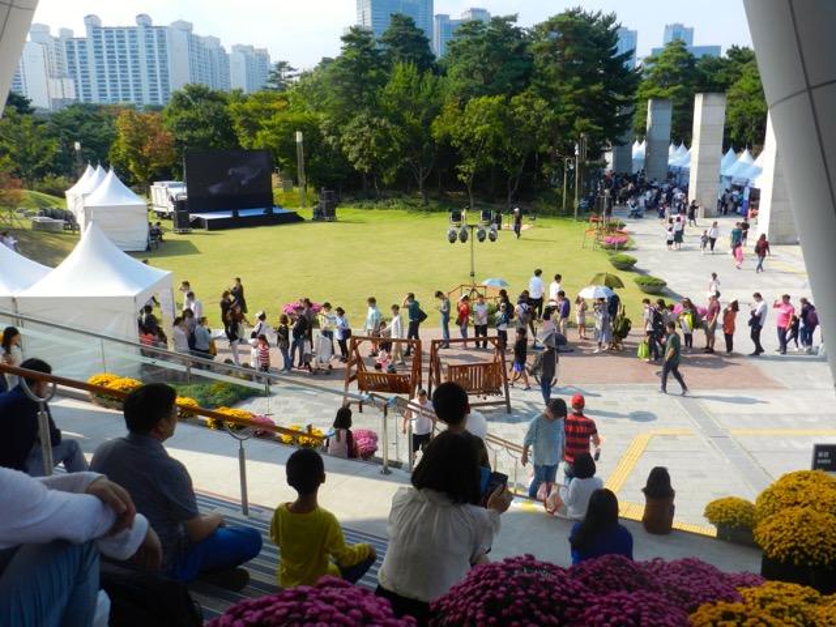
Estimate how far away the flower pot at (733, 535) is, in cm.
694.9
